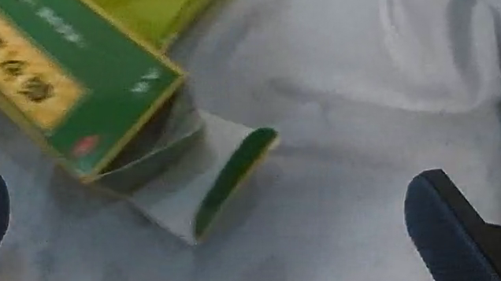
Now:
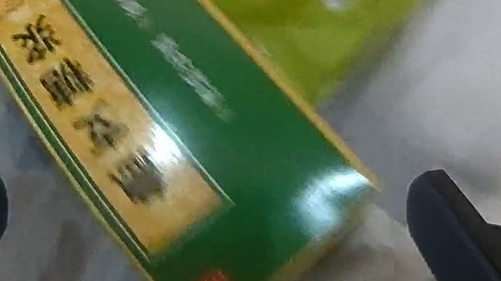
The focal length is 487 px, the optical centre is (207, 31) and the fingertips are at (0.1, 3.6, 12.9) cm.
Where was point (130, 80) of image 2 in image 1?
[30, 37]
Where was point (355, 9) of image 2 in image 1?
out of view
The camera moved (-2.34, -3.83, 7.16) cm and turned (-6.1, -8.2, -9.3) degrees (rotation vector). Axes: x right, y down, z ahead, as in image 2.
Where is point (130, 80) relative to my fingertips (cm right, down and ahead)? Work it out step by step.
Same point in image 1: (30, 37)
Lens distortion: small
With the camera's turn undone = (30, 37) rotated by (6.1, 8.2, 9.3) degrees = (110, -36)
Parallax in y = -36 − 80 = -116 px
Pixels from centre = -36 − 31 = -67 px
Depth = (focal length × move down − pixels from centre × move ahead) / parallax = (487 × (-3.83) − (-67) × 7.16) / (-116) = (-1865.21 − (-479.72)) / (-116) = -1385.49 / (-116) = 11.9 cm
Right of the camera = (x − centre x) × depth / focal length = (130 − 207) × 11.9 / 487 = -1.9 cm
Down from the camera = (y − centre y) × depth / focal length = (80 − 31) × 11.9 / 487 = 1.2 cm
Offset = (right, down, depth) − fingertips = (-1.9, 1.2, 11.9) − (0.1, 3.6, 12.9) = (-2.0, -2.4, -1.0) cm
Is that point where the fingertips would close? no
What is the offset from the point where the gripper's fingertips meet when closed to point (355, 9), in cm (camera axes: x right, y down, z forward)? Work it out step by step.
Same point in image 1: out of view, so can't triangulate
Depth ≈ 15.0 cm
Right of the camera = (x − centre x) × depth / focal length = (355 − 207) × 15.0 / 487 = 4.6 cm
Down from the camera = (y − centre y) × depth / focal length = (9 − 31) × 15.0 / 487 = -0.7 cm
Offset = (right, down, depth) − fingertips = (4.6, -0.7, 15.0) − (0.1, 3.6, 12.9) = (4.5, -4.3, 2.1) cm
Is that point where the fingertips would close? no
